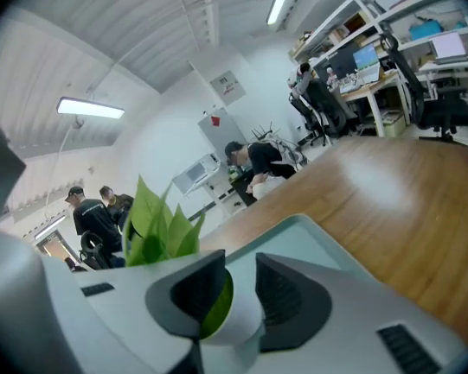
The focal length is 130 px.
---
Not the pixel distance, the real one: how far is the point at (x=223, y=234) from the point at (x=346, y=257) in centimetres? 31.7 cm
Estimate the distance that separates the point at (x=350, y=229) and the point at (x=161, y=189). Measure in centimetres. 333.0 cm
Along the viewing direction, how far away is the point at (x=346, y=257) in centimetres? 12.1 cm
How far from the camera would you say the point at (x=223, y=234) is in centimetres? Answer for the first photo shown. 38.2 cm
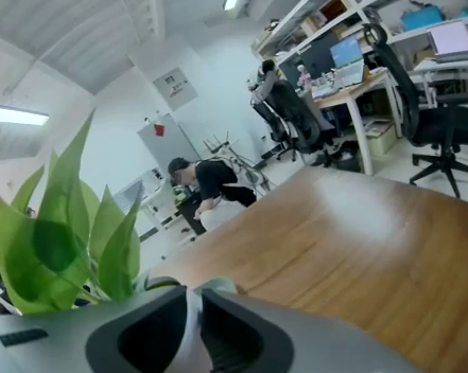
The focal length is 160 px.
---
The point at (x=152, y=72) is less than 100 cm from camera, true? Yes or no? no
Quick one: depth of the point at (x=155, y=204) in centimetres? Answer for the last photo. 258.0 cm
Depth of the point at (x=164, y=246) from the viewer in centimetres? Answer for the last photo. 210.0 cm
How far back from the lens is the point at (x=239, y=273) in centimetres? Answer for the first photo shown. 22.9 cm
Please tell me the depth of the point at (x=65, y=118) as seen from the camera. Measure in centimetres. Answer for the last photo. 182.0 cm
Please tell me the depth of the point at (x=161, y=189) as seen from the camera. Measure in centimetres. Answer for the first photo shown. 289.6 cm
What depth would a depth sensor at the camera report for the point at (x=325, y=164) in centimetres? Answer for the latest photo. 173.0 cm
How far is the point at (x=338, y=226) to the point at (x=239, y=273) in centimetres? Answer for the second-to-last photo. 20.0 cm
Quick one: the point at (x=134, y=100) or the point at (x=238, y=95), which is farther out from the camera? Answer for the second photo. the point at (x=238, y=95)
